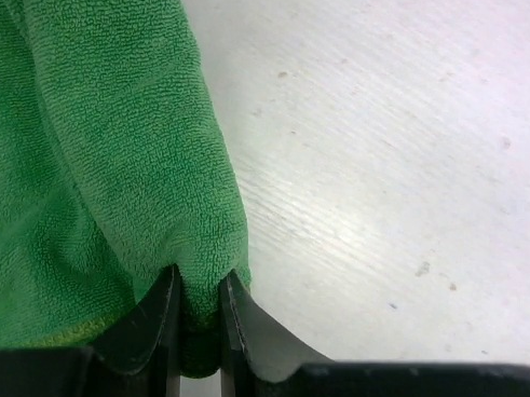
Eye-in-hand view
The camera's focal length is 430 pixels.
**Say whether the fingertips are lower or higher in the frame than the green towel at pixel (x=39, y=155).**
lower

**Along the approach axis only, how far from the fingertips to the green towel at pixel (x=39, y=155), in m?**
0.043 metres

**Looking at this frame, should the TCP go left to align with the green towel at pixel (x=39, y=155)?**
yep

